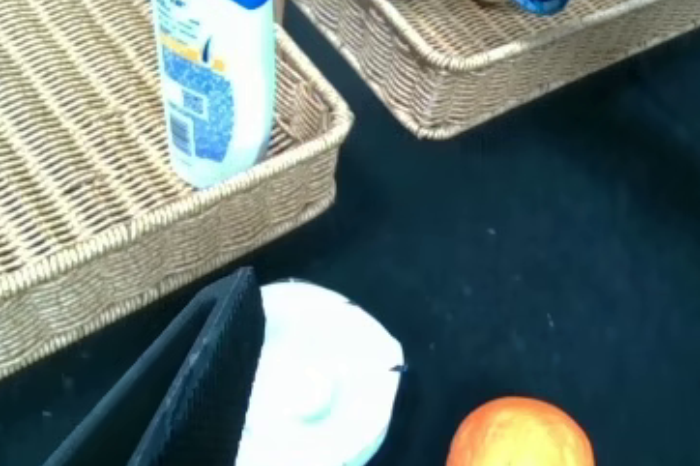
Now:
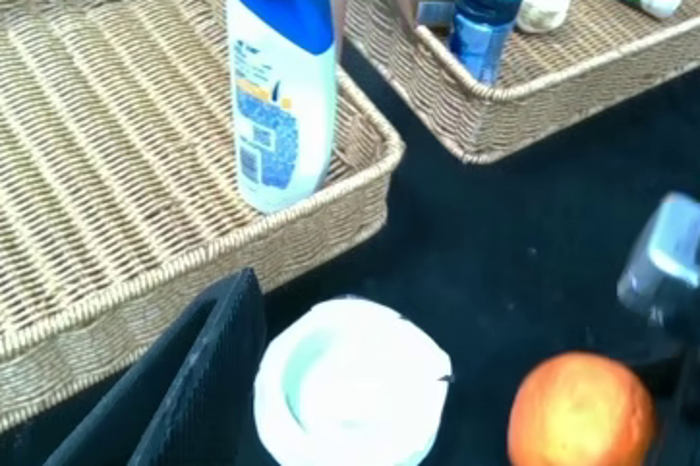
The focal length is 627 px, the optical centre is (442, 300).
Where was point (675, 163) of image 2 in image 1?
[640, 144]
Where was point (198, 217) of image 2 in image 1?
[125, 192]
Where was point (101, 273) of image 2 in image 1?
[11, 254]
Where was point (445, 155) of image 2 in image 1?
[398, 129]
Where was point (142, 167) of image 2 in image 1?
[60, 136]
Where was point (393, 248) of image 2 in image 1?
[342, 228]
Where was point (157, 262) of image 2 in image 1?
[75, 241]
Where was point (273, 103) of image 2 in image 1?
[204, 64]
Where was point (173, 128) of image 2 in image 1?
[96, 94]
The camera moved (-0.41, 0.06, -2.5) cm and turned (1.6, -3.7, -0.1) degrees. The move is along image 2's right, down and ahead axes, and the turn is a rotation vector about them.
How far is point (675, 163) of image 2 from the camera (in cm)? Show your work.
Match in image 1: (640, 144)
Lens distortion: small
Corrected for the turn = (640, 144) rotated by (-1.6, 3.7, 0.1) degrees = (684, 160)
Disparity in x = 684 − 675 = 9 px, too small to triangulate
Estimated depth ≈ 52.4 cm
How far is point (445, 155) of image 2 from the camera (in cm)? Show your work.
Match in image 1: (398, 129)
Lens distortion: small
Corrected for the turn = (398, 129) rotated by (-1.6, 3.7, 0.1) degrees = (439, 148)
Disparity in y = 148 − 155 = -7 px, too small to triangulate
Estimated depth ≈ 47.7 cm
